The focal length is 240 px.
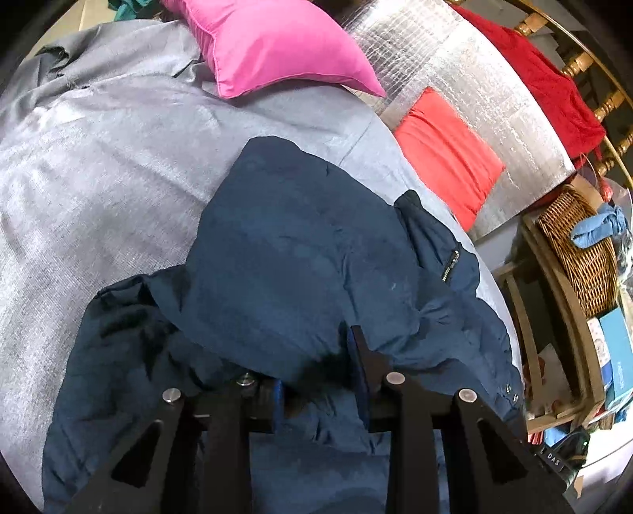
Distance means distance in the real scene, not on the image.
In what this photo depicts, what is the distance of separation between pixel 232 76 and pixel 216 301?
262 millimetres

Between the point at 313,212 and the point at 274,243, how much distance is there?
40 millimetres

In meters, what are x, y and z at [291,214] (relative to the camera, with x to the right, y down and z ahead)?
(-0.014, -0.032, 0.135)

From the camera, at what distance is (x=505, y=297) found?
88.9 cm

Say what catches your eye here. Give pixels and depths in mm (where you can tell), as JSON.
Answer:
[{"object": "orange-red cushion", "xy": [447, 154], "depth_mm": 600}, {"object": "matt navy cloth jacket", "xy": [301, 253], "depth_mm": 124}, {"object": "pink pillow", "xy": [277, 44]}, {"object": "wooden shelf", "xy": [558, 300]}, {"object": "silver quilted mat", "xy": [455, 71]}, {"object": "red cloth", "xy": [546, 79]}]

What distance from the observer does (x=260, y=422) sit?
0.065 metres

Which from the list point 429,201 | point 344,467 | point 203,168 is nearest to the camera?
point 344,467

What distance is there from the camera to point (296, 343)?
0.327ft

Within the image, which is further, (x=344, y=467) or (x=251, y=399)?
(x=344, y=467)

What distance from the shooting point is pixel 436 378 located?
12.3cm

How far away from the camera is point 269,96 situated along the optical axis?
0.314 m

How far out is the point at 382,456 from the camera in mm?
111

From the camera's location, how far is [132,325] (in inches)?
3.40

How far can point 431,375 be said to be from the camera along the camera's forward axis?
125mm

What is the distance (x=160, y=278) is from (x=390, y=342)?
0.124m

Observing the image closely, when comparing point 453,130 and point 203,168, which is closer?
point 203,168

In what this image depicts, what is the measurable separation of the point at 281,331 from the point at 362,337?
35 millimetres

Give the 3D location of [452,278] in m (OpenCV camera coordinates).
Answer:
(0.164, 0.009, 0.259)
